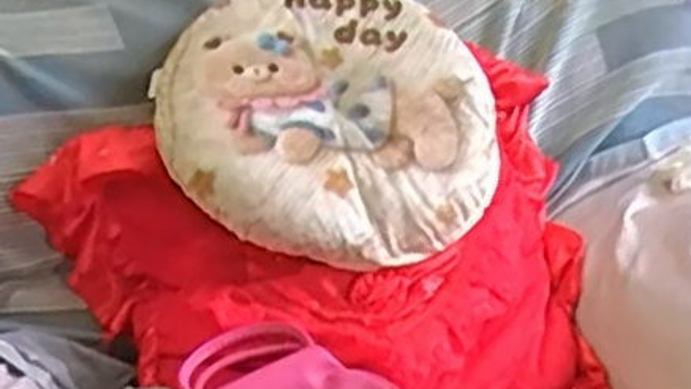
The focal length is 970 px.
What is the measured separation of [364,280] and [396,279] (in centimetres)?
3.5

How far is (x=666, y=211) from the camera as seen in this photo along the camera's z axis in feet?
3.816

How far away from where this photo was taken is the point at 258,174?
1.032 meters

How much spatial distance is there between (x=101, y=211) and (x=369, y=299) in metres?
0.329

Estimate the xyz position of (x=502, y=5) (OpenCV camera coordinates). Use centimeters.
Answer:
(20.9, -25.2, 130.9)

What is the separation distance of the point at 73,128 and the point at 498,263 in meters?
0.520

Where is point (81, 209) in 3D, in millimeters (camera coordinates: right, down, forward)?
(-304, 17, 1120)

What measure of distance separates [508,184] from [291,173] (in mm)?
292

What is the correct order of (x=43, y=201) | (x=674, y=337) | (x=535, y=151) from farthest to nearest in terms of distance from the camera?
(x=535, y=151)
(x=43, y=201)
(x=674, y=337)

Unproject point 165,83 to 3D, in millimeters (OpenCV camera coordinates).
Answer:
(-205, -127, 1113)

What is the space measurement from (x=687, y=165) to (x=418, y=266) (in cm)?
39.1

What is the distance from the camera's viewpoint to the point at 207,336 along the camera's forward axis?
100.9cm

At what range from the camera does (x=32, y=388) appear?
0.996 metres

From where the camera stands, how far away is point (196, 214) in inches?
42.04

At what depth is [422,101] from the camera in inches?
43.08

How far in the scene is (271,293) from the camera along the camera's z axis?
41.21 inches

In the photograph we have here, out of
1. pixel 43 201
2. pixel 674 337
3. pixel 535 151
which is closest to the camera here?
pixel 674 337

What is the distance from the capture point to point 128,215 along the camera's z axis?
111.0cm

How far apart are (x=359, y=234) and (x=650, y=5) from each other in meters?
0.579

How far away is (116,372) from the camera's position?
109.5 cm

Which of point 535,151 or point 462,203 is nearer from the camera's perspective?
point 462,203

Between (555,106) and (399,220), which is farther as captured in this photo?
(555,106)

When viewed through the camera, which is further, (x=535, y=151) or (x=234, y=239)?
(x=535, y=151)
